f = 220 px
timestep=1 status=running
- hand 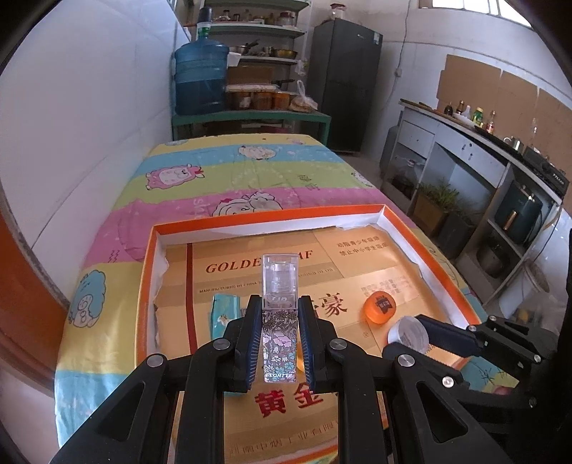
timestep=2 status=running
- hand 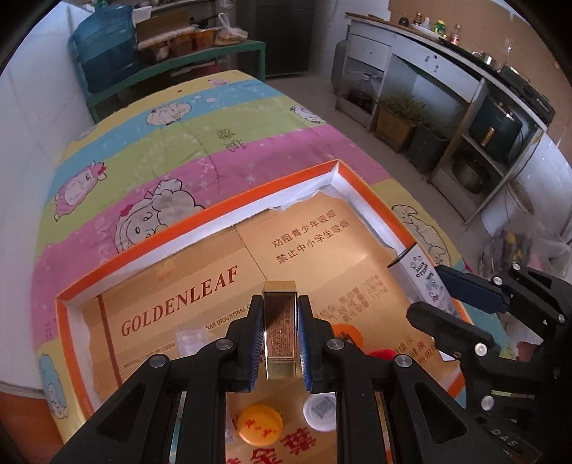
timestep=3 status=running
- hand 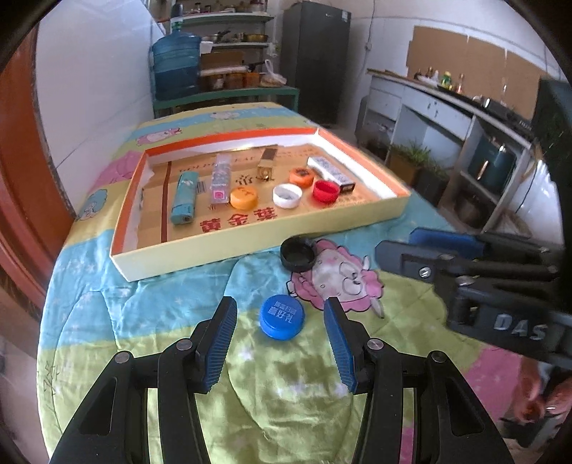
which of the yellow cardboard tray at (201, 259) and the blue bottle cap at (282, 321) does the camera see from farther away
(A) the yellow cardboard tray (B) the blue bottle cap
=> A
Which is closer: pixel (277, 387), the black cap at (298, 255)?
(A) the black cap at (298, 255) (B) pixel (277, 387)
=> B
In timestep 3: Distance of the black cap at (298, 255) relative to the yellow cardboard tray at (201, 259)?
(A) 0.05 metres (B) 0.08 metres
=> B
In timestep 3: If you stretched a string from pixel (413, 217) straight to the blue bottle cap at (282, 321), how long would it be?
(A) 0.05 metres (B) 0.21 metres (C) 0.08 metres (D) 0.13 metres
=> B
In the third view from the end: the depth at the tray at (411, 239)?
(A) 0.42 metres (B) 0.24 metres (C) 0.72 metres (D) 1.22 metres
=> B
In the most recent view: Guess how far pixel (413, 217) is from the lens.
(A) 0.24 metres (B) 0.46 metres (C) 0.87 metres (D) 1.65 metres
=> A
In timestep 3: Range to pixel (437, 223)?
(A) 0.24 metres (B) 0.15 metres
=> A
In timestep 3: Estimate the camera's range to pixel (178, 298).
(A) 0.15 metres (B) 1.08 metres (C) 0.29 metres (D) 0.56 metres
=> A
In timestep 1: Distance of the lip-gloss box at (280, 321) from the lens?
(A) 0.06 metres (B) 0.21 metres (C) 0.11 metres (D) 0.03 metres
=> C
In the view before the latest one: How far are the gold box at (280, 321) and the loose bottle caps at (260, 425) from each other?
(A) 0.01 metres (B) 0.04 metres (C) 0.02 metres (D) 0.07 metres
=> D
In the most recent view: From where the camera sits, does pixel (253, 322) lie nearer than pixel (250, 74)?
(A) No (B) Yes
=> B
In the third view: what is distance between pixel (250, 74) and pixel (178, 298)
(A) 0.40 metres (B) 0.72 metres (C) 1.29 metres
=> C
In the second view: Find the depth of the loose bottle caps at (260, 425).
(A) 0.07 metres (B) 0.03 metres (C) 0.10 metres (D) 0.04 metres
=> C
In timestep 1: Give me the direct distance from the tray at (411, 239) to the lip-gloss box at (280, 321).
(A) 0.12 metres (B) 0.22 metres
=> B
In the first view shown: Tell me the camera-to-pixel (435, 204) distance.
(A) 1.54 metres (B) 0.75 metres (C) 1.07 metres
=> C
